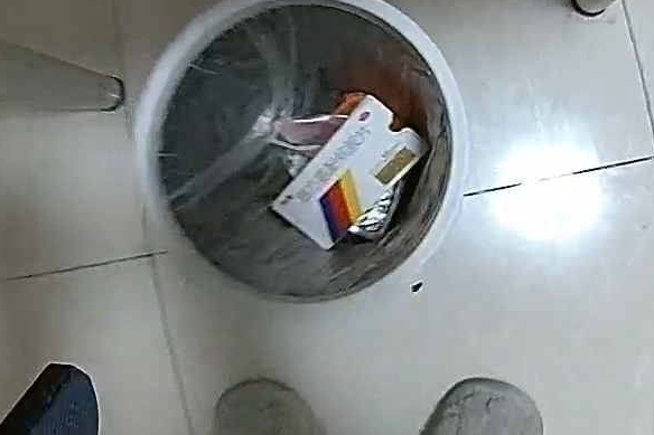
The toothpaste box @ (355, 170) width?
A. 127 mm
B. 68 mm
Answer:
B
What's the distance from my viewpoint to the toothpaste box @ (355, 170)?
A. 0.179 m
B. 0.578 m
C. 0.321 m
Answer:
B
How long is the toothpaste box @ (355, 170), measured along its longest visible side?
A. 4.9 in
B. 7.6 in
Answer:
A
